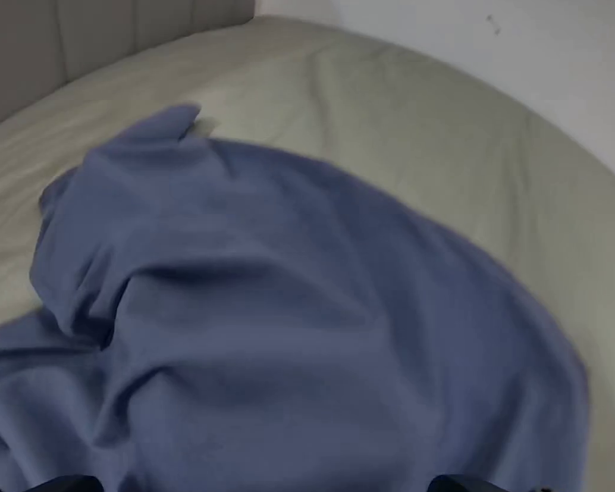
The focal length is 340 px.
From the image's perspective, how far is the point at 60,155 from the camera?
0.224 metres

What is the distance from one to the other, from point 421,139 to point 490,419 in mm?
284

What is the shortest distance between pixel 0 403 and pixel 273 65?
1.527 feet

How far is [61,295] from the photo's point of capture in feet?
0.428

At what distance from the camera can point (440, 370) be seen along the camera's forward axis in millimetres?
152

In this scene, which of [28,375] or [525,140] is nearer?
[28,375]

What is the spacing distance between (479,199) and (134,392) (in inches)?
11.99

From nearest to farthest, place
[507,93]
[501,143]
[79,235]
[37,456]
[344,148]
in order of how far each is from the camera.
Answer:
[37,456] < [79,235] < [344,148] < [501,143] < [507,93]

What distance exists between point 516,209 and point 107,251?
34.3cm

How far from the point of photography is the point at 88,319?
0.425 feet

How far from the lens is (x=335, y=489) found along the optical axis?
10.4 centimetres

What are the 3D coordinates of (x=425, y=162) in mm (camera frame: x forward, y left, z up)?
(307, -110, 81)

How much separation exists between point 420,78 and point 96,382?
2.084ft

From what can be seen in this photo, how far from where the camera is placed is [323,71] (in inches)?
17.50

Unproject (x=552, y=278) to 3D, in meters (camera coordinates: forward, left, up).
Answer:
(0.243, -0.208, -0.014)

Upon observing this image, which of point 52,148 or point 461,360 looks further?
point 52,148

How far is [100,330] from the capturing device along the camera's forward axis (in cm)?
13.1

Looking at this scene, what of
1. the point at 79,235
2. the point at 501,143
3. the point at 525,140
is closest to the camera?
the point at 79,235

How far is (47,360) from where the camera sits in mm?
119

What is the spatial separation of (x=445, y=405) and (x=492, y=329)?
0.061 metres

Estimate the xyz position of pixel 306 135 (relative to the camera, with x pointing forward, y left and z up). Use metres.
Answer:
(0.290, -0.001, 0.096)

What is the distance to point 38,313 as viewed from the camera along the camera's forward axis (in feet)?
0.434

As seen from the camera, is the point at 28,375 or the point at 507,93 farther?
the point at 507,93
